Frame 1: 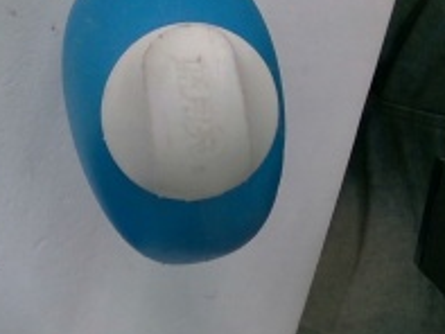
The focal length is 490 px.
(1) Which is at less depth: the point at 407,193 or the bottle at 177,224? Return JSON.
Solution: {"estimate": "bottle at 177,224"}
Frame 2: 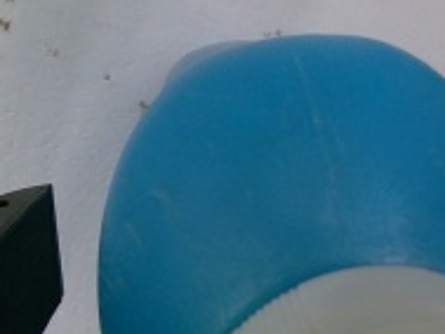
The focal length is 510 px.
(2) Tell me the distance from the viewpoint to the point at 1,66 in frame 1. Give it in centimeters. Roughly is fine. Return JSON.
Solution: {"estimate_cm": 25}
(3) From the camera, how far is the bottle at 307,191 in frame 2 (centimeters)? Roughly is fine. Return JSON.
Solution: {"estimate_cm": 4}
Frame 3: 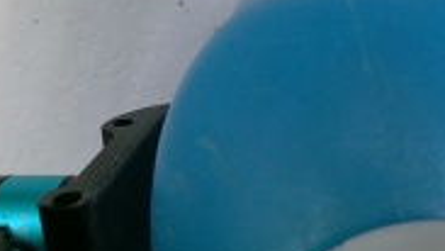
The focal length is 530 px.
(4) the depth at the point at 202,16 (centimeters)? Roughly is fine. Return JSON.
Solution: {"estimate_cm": 21}
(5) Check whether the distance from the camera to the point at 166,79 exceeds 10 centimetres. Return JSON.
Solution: {"estimate": true}
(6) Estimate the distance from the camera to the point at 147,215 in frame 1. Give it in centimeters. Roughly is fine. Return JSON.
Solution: {"estimate_cm": 12}
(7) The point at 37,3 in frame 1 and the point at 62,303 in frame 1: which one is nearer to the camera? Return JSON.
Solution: {"estimate": "point at 37,3 in frame 1"}
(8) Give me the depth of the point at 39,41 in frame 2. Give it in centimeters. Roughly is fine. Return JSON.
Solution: {"estimate_cm": 20}
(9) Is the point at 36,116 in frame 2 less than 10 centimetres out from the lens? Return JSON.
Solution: {"estimate": false}
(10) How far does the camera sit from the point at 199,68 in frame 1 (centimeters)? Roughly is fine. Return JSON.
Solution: {"estimate_cm": 8}
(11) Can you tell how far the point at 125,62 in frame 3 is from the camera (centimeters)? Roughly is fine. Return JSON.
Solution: {"estimate_cm": 22}
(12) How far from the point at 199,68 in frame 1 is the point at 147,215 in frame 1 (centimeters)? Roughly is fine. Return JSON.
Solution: {"estimate_cm": 5}
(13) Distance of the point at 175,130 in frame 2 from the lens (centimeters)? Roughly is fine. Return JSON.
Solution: {"estimate_cm": 5}
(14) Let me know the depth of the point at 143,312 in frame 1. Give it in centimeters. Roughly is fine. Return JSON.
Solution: {"estimate_cm": 30}
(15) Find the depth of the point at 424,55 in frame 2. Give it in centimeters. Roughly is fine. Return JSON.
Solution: {"estimate_cm": 21}
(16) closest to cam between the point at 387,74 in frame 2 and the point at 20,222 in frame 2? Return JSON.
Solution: {"estimate": "point at 387,74 in frame 2"}
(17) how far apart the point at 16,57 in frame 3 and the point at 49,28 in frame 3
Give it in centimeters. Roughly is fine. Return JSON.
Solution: {"estimate_cm": 2}
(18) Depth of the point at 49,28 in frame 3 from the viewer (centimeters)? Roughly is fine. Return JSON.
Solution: {"estimate_cm": 22}
